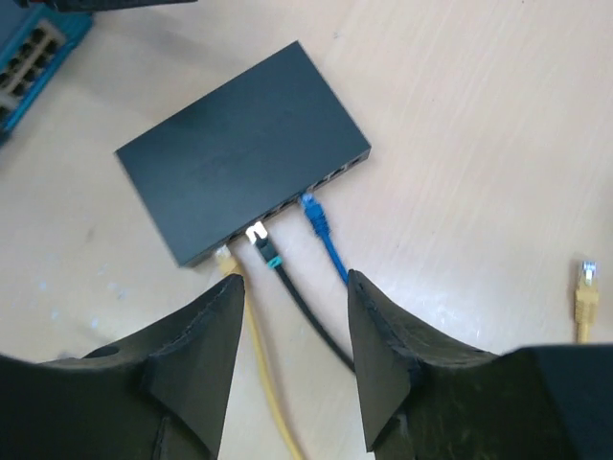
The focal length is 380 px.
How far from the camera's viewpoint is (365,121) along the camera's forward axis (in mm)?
294

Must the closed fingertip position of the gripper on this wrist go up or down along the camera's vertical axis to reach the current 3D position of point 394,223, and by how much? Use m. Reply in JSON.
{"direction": "up", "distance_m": 0.026}

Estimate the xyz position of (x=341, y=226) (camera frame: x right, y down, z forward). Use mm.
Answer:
(25, -5, 283)

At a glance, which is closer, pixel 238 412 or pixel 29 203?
pixel 238 412

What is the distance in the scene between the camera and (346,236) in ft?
0.924

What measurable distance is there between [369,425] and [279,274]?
0.568 feet

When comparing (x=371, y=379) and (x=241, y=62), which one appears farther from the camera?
(x=241, y=62)

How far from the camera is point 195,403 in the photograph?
0.284 ft

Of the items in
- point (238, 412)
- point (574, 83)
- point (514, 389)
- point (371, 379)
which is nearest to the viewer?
point (514, 389)

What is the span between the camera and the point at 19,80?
28.4 centimetres

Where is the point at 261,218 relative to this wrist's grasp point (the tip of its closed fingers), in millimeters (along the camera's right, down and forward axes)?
(-28, -29, 119)

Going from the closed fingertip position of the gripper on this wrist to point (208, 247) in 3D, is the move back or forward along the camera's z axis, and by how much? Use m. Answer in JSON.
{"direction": "forward", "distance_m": 0.111}

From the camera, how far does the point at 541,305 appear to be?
26.9 cm

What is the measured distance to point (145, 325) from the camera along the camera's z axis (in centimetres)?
27.7

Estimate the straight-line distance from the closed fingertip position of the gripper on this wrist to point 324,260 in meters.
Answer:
0.131

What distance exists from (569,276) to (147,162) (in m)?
0.315

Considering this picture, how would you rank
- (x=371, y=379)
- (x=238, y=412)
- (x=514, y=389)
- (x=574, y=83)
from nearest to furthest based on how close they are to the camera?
(x=514, y=389) → (x=371, y=379) → (x=238, y=412) → (x=574, y=83)

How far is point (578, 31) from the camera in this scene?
0.978 ft

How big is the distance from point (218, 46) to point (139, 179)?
0.427ft

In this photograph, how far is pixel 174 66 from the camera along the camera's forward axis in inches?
12.09

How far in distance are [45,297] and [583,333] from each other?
1.291 feet

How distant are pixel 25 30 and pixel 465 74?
0.331 metres

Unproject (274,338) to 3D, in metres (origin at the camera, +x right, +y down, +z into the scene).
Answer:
(-0.024, 0.076, 0.272)

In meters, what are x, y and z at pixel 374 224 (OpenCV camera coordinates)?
(0.049, -0.006, 0.282)

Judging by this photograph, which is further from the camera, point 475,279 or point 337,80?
point 337,80

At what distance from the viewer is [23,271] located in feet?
0.937

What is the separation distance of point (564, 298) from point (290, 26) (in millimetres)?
296
